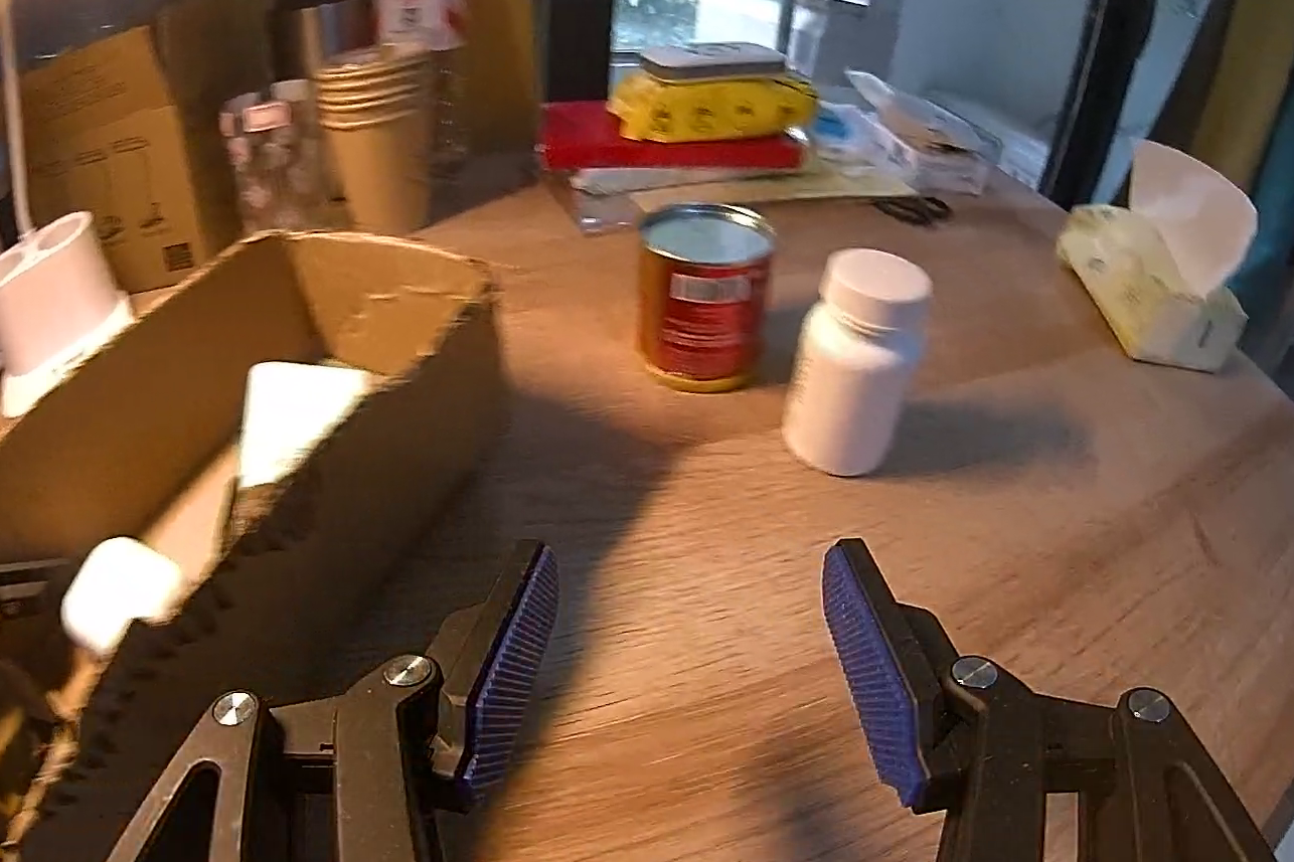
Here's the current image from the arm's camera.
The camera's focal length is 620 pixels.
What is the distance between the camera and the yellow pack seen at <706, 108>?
Roughly 382 mm
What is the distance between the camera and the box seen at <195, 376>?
Roughly 190 mm
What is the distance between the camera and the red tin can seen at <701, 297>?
Roughly 231 mm
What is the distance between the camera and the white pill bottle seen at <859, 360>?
Roughly 195 mm
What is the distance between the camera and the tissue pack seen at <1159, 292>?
Roughly 279 mm
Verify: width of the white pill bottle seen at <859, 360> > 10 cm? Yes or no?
No
